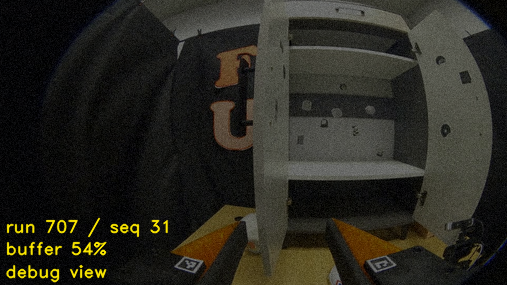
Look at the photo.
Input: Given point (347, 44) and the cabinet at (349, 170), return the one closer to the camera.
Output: cabinet at (349, 170)
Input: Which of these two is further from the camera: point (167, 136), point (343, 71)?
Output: point (167, 136)
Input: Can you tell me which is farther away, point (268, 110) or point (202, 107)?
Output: point (202, 107)
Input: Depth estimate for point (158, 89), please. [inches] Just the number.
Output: 32.3
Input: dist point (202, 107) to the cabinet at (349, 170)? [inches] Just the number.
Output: 33.6
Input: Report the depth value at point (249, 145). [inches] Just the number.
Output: 33.6
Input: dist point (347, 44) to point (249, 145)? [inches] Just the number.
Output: 29.4
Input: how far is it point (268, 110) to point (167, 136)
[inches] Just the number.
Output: 31.3
